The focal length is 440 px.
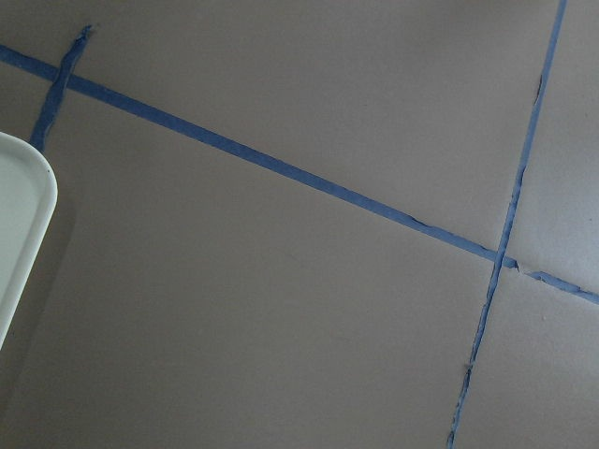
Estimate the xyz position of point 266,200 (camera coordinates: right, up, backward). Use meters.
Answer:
(-0.026, 0.020, -0.335)

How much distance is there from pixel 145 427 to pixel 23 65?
0.828 ft

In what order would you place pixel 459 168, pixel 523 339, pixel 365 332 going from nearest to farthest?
pixel 365 332 < pixel 459 168 < pixel 523 339

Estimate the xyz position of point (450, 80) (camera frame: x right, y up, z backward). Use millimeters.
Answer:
(139, 135, -401)

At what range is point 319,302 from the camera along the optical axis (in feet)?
1.159

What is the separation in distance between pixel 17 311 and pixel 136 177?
11.2 centimetres

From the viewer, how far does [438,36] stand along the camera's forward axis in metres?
0.395

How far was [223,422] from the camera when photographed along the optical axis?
324 millimetres

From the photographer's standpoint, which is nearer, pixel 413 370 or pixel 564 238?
pixel 413 370

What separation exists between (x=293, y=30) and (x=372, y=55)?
0.239ft

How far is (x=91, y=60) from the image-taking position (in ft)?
0.941

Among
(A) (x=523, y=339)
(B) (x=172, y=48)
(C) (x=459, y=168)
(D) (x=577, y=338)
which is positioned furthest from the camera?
(D) (x=577, y=338)

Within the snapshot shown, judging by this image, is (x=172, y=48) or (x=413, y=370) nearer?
(x=172, y=48)

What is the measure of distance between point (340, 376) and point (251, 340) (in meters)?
0.085

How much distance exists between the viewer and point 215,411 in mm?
322

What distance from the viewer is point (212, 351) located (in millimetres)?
320

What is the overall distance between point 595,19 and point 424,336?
1.314ft

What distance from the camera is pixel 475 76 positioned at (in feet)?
1.350

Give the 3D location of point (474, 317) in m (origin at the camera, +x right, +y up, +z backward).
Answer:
(0.167, -0.087, -0.415)

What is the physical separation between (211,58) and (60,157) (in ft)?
0.410

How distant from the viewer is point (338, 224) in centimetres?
35.8

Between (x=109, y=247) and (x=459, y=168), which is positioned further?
(x=459, y=168)

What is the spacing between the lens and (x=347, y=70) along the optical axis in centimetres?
36.0
